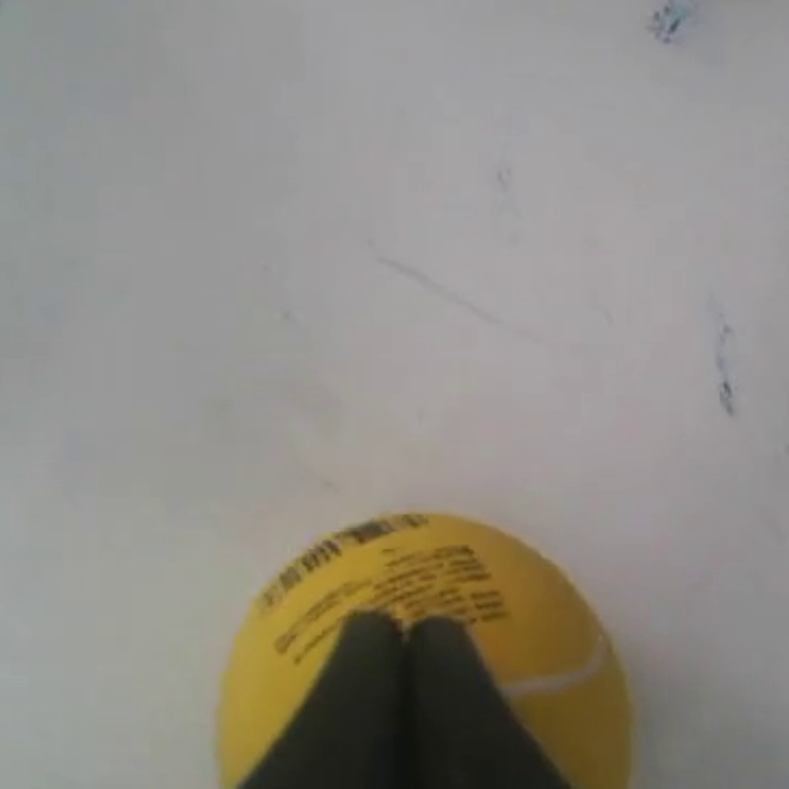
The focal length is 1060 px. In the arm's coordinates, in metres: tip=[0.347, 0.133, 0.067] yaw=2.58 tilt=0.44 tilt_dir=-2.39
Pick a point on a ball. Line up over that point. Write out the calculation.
Ball: at (411, 565)
Where the gripper would land: (350, 626)
Offset right in the picture ≈ 0.003 m
Offset up in the picture ≈ 0.014 m
Picture right, in the arm's axes = (cos(yaw), sin(yaw)) = (cos(2.58), sin(2.58)) = (-0.846, 0.533)
Picture up, in the arm's axes = (-sin(yaw), cos(yaw)) = (-0.533, -0.846)
Move = offset right × picture right + offset up × picture up = 0.003 × (-0.846, 0.533) + 0.014 × (-0.533, -0.846) = (-0.010, -0.010) m
Goal = tip + move = (0.347, 0.133) + (-0.010, -0.010) = (0.337, 0.123) m
Length of the move = √((-0.010)² + (-0.010)²) = 0.014 m
Lined up before the move (within 0.02 m)? 0.014 < 0.02, so yes
